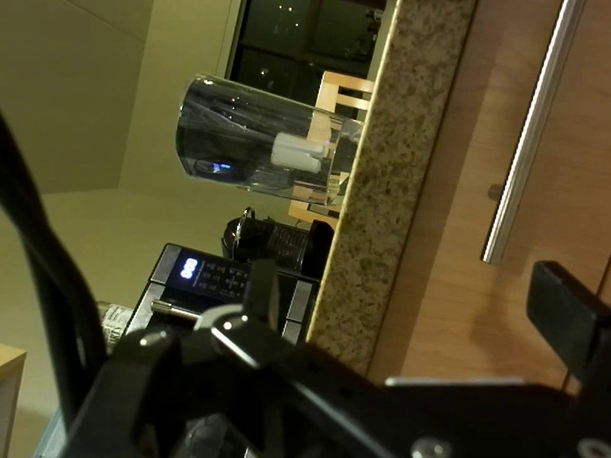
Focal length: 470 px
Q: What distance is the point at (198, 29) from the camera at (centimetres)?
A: 491.7 cm
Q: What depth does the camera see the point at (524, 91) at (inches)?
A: 10.8 in
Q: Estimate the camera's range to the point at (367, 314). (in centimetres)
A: 26.5 cm
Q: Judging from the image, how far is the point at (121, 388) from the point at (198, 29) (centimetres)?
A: 537.9 cm
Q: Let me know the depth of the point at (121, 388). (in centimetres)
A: 9.2 cm
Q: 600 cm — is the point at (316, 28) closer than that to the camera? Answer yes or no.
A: yes
